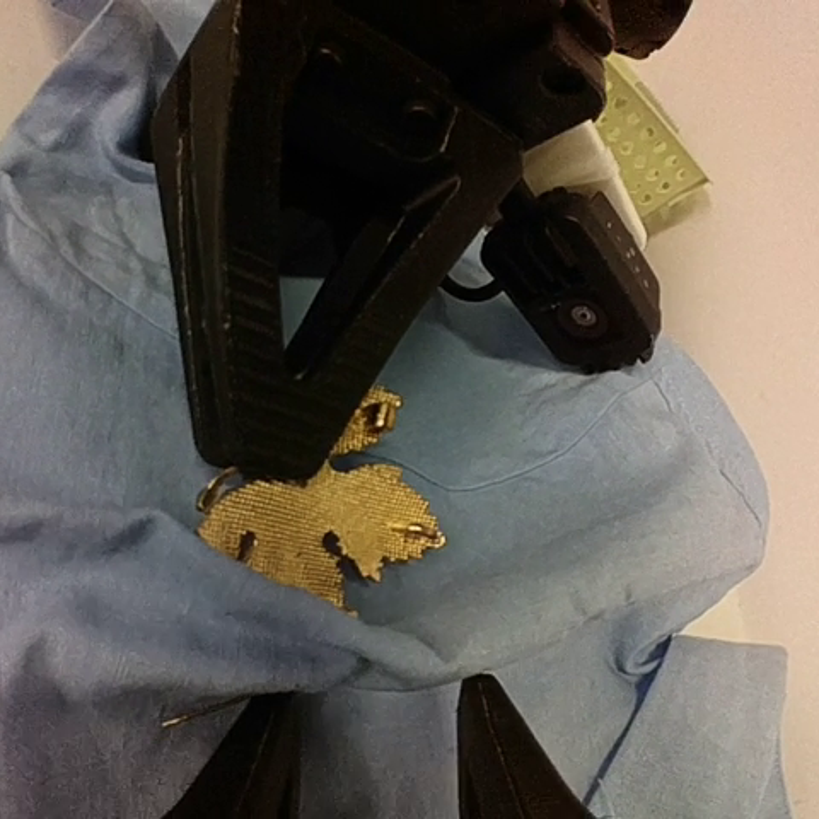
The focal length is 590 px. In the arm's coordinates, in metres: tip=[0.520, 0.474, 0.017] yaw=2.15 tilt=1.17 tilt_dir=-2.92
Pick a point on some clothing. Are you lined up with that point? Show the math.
Clothing: at (14, 514)
Where the gripper would land if it went straight down: (339, 712)
Offset right in the picture ≈ -0.064 m
Offset up in the picture ≈ 0.023 m
Picture right, in the arm's axes = (cos(yaw), sin(yaw)) = (cos(2.15), sin(2.15)) = (-0.547, 0.837)
Picture up, in the arm's axes = (-sin(yaw), cos(yaw)) = (-0.837, -0.547)
Move = offset right * picture right + offset up * picture up = -0.064 * (-0.547, 0.837) + 0.023 * (-0.837, -0.547) = (0.016, -0.066) m
New position = tip + move = (0.520, 0.474) + (0.016, -0.066) = (0.536, 0.408) m
Distance to move = sqrt(0.016^2 + (-0.066)^2) = 0.068 m
Lined up (within 0.02 m)? 0.068 >= 0.02, so no
